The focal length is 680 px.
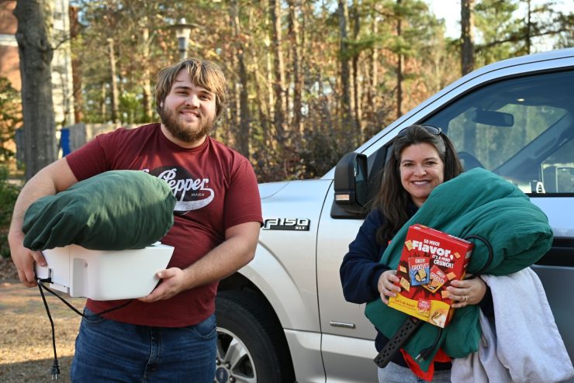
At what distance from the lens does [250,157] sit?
11891 mm

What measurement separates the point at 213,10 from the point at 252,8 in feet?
5.25

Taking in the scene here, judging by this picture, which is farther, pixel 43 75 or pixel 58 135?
pixel 58 135

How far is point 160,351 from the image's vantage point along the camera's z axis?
235 centimetres

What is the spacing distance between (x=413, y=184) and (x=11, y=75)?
1181 inches

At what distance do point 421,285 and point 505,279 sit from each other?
257 millimetres

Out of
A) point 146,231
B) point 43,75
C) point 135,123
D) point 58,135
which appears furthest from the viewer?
point 135,123

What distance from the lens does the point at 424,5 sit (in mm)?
27672

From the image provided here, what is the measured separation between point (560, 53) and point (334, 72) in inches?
1234

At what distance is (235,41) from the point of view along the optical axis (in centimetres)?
2453

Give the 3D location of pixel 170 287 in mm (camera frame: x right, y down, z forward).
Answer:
(-368, 302, 2131)

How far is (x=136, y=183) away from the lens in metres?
2.04

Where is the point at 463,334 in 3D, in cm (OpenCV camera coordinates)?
(54, 44, 208)

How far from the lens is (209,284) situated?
96.3 inches

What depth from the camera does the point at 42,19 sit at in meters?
9.22

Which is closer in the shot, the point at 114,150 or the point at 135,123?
the point at 114,150

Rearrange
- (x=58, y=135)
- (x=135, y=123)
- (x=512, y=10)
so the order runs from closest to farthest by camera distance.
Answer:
(x=512, y=10) → (x=58, y=135) → (x=135, y=123)

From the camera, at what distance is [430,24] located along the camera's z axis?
120 feet

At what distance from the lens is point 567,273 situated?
8.11 feet

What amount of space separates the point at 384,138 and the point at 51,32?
26.2 ft

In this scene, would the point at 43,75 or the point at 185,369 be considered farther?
the point at 43,75

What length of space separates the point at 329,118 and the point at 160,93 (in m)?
6.83

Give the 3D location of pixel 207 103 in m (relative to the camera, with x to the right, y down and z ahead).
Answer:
(-0.29, -0.32, 2.43)
